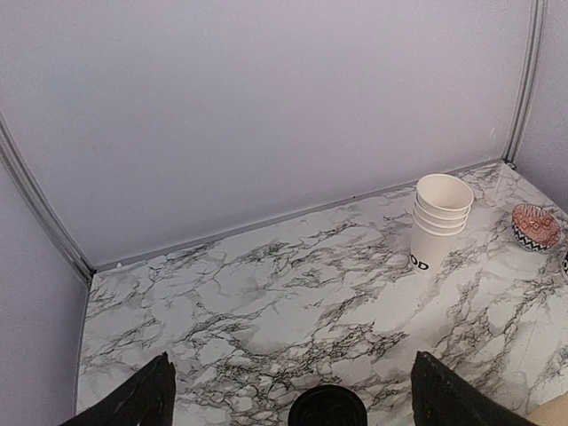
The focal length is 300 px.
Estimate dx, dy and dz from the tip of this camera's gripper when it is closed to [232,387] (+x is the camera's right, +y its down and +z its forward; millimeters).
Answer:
(-81, 184, 280)

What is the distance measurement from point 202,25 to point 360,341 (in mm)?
532

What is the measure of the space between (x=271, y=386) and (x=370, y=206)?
1.366 ft

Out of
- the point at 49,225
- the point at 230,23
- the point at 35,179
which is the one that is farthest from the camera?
the point at 49,225

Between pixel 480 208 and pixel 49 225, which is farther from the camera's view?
pixel 480 208

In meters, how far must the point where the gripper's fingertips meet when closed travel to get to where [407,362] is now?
0.355

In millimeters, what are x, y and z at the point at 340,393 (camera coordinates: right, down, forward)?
(60, 206, 310)

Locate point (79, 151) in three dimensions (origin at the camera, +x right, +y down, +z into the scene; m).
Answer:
(-0.374, -0.121, 0.435)

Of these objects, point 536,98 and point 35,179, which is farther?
point 536,98

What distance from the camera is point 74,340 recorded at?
1.491 ft

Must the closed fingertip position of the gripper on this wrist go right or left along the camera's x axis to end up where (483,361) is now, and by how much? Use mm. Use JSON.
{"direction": "right", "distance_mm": 283}

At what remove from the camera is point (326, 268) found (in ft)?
1.697

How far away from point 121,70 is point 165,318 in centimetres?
41.8

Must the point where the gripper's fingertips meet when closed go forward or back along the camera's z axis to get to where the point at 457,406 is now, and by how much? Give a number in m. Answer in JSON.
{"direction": "back", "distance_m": 0.034}

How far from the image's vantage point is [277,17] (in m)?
0.403

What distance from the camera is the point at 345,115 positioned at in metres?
0.545

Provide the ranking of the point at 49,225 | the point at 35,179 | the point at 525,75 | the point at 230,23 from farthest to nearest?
the point at 525,75 → the point at 49,225 → the point at 35,179 → the point at 230,23

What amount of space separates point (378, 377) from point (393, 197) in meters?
0.402

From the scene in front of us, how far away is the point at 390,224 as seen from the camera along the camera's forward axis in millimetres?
580

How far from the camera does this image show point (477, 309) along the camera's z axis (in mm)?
408

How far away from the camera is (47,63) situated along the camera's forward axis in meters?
0.327

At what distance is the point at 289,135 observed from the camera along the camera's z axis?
54.1 centimetres

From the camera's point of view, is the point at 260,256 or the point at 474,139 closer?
the point at 260,256

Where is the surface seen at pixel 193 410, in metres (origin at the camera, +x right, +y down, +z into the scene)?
(-0.134, 0.268, 0.347)

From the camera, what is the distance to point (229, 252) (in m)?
0.573

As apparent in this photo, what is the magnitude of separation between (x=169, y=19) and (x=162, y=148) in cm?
22.3

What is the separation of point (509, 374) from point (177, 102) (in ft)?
2.200
